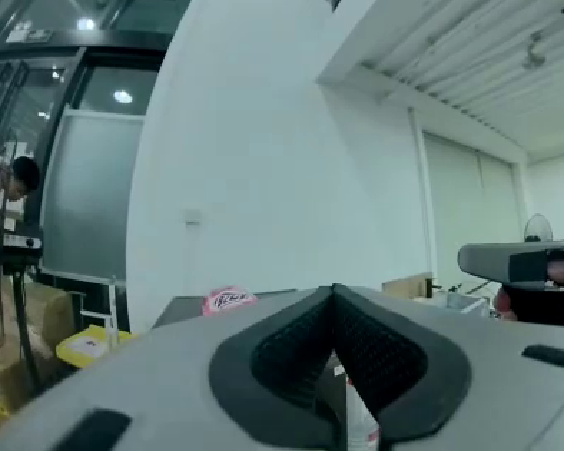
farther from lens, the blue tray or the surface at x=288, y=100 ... can't see any blue tray
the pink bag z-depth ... 0.83 metres
